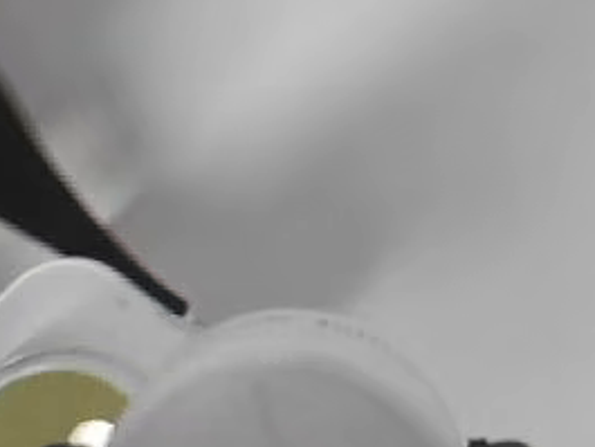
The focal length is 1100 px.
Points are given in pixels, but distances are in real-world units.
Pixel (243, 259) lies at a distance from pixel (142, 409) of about 0.181 meters.
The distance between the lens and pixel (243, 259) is 0.293 meters.
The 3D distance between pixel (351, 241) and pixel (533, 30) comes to 0.073 meters.
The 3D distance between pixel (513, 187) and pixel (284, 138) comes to 0.062 meters.
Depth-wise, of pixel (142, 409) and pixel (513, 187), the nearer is pixel (142, 409).
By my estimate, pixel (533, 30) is 0.293 meters from the camera.
